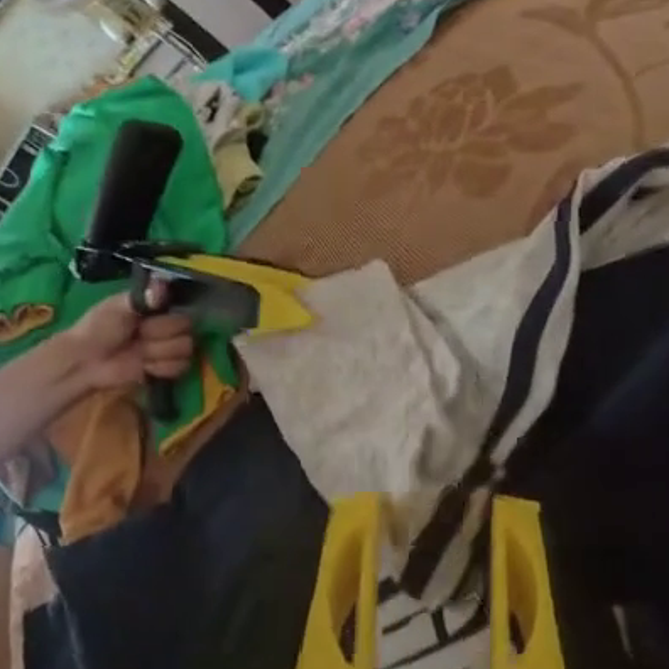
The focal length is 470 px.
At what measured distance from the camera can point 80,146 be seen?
683 millimetres

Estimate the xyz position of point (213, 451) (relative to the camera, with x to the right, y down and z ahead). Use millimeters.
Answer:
(-94, 85, 356)

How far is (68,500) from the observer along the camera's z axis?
1.339ft

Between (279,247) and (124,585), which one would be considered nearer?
(124,585)

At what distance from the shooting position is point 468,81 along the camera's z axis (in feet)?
1.432

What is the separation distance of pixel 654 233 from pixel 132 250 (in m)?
0.304

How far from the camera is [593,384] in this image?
6.99 inches

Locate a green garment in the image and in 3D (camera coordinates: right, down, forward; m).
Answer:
[48,208], at (-0.374, -0.190, 0.591)

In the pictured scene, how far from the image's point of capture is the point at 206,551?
1.004 ft

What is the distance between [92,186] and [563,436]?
0.641 metres

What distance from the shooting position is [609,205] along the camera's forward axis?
8.38 inches

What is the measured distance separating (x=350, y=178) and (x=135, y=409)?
1.006 feet

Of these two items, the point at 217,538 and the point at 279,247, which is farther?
the point at 279,247

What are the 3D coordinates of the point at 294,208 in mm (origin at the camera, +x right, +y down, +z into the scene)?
(-43, -134, 515)

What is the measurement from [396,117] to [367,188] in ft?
0.347

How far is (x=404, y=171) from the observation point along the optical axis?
0.414 metres

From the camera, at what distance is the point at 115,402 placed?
0.461m

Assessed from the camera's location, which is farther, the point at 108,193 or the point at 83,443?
the point at 83,443
